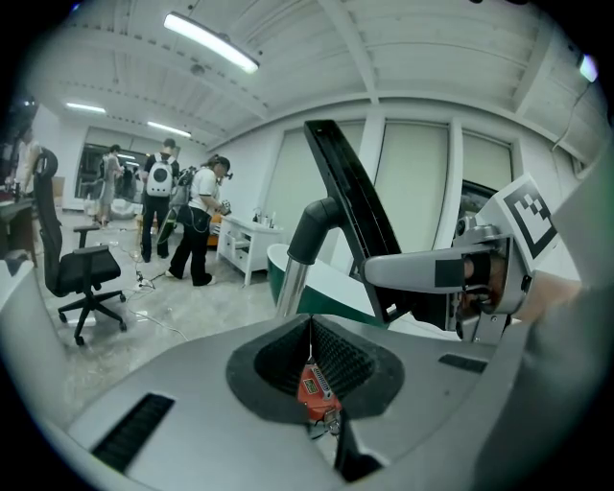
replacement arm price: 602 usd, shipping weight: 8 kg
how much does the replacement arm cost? 602 usd
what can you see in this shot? a gripper with a red object between its fingers, a screen on a stand, a black office chair, a white cabinet, some people, ceiling lights and a black and white marker.
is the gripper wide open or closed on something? closed on something
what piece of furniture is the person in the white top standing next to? a white cabinet
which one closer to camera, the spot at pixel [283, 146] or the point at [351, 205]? the point at [351, 205]
